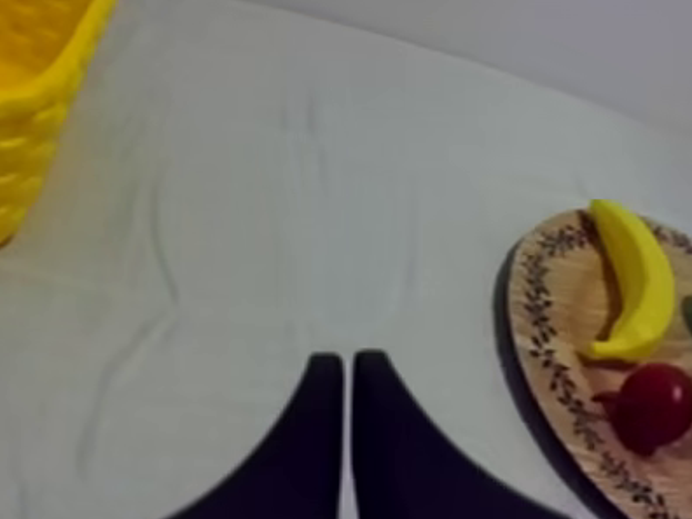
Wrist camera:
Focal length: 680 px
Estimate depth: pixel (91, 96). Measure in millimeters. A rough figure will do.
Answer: Close to 458 millimetres.
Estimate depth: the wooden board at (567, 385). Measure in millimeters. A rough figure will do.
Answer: Close to 385 millimetres.
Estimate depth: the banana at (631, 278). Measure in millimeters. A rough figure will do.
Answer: Close to 463 millimetres.
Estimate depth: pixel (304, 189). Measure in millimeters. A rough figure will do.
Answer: Close to 456 millimetres.
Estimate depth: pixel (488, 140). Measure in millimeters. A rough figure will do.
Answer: Close to 582 millimetres.
